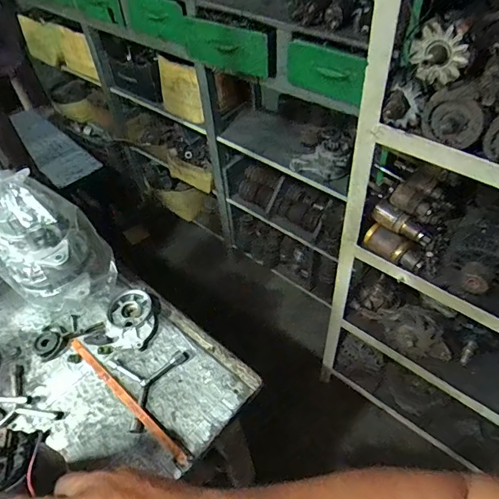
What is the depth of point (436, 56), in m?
0.606
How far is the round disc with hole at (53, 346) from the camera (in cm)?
72.9
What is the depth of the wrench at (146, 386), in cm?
66.6
